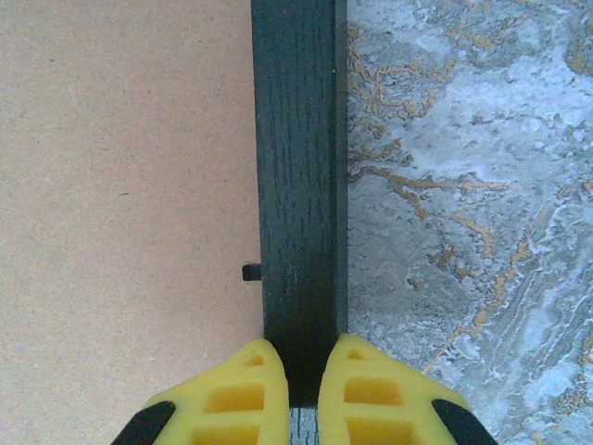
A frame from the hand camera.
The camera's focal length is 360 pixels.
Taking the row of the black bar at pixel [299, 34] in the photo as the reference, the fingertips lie below it.
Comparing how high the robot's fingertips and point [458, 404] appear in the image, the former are higher.
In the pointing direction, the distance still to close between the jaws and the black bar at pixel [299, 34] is 2.3 centimetres.
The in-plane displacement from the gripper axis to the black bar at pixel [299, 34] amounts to 0.1 centimetres left and 7.6 centimetres up.
